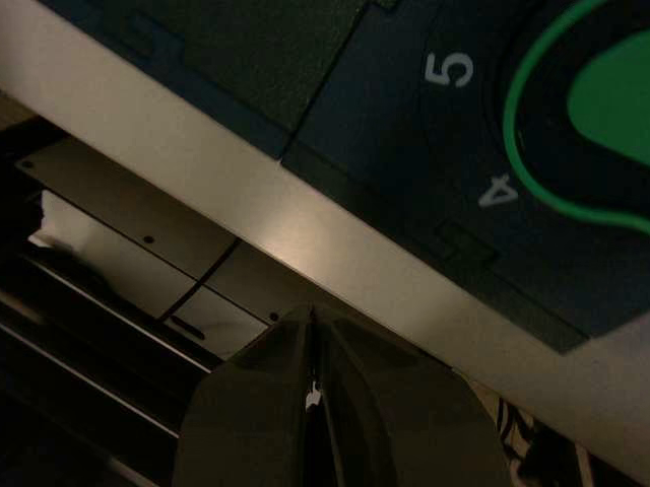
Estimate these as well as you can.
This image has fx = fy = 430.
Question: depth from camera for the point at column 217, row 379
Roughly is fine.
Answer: 3 inches

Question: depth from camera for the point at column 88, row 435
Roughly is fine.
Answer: 10 inches

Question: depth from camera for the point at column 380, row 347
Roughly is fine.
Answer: 4 inches

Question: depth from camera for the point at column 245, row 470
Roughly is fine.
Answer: 3 inches

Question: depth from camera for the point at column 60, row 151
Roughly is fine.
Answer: 17 inches

